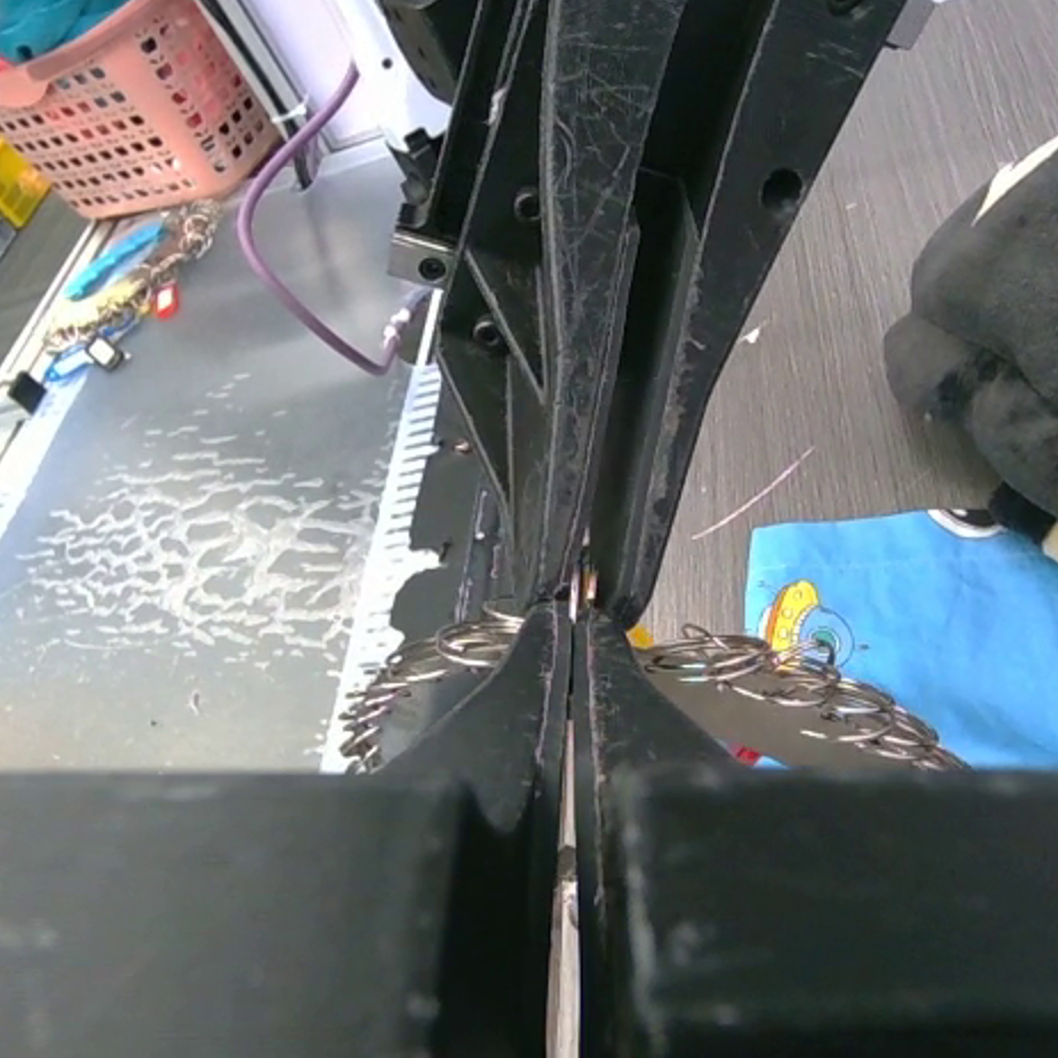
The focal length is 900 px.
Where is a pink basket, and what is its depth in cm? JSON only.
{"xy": [138, 119], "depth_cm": 80.2}
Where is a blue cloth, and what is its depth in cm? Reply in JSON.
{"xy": [1006, 647], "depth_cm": 37.4}
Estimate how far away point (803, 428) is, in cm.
48.3
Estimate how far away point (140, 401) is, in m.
0.713
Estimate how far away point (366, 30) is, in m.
0.441
